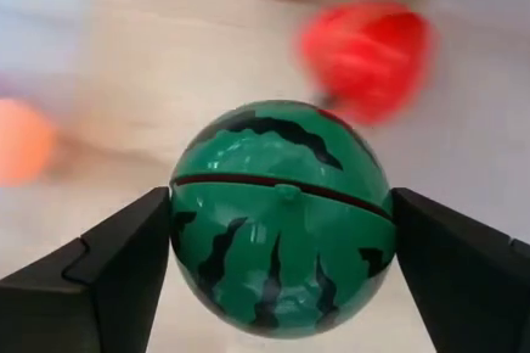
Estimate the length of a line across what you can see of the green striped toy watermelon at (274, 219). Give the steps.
Real size ~ 5.1 cm
Endpoints: (172, 219), (390, 219)
Size in the image = 390 - 172 = 218 px
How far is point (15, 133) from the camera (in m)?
0.238
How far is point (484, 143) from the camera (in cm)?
19.3
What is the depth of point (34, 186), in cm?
28.3
